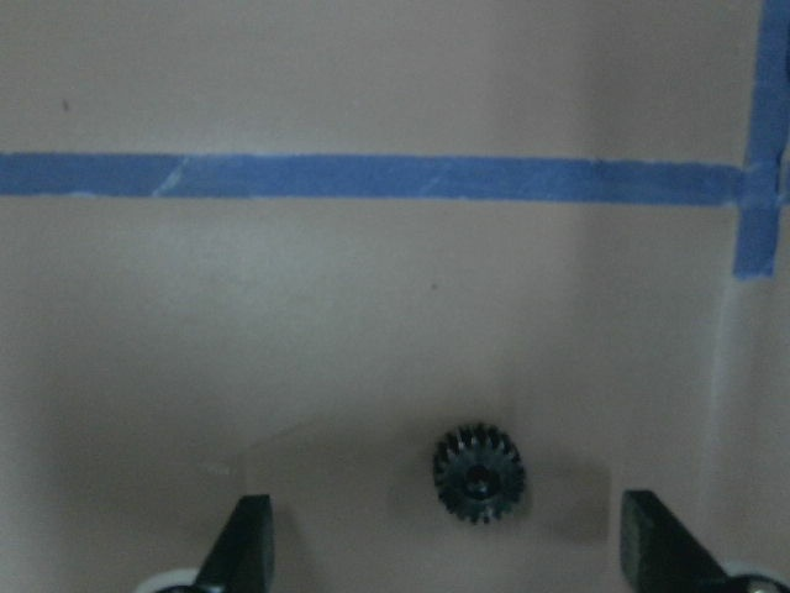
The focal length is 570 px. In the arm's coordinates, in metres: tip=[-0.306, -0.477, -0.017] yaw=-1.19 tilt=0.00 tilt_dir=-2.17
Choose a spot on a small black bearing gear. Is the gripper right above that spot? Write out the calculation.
Small black bearing gear: at (479, 472)
Where the gripper would land: (442, 504)
Error right in the image: about 0.008 m
Error up in the image: about 0.016 m
Image right, in the arm's axes = (cos(yaw), sin(yaw)) = (cos(-1.19), sin(-1.19)) = (0.372, -0.928)
Image up, in the arm's axes = (-sin(yaw), cos(yaw)) = (0.928, 0.372)
Move = error right * image right + error up * image up = 0.008 * (0.372, -0.928) + 0.016 * (0.928, 0.372) = (0.018, -0.001) m
New position = tip + move = (-0.306, -0.477) + (0.018, -0.001) = (-0.288, -0.478) m
Length of the move = sqrt(0.018^2 + (-0.001)^2) = 0.018 m
Lined up (within 0.02 m)? 0.018 < 0.02, so yes
